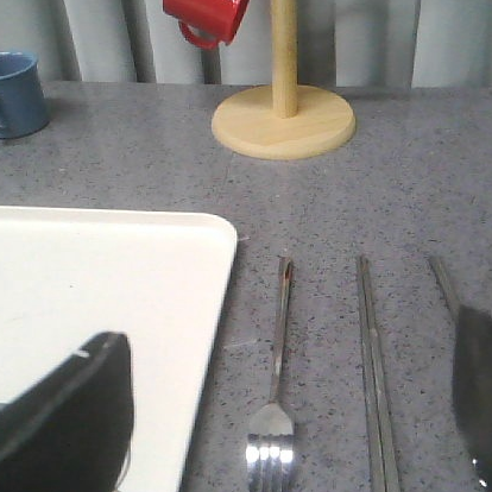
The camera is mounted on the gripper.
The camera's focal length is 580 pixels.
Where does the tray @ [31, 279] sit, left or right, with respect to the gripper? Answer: left
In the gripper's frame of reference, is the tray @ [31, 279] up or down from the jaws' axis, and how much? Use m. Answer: down by 0.123 meters
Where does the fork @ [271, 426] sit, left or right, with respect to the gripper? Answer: left
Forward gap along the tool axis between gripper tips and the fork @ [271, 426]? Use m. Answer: approximately 0.163 meters
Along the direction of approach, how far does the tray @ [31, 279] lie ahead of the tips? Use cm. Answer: approximately 27.7 centimeters
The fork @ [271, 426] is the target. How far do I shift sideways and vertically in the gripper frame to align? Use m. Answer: left by 0.012 meters and down by 0.154 meters
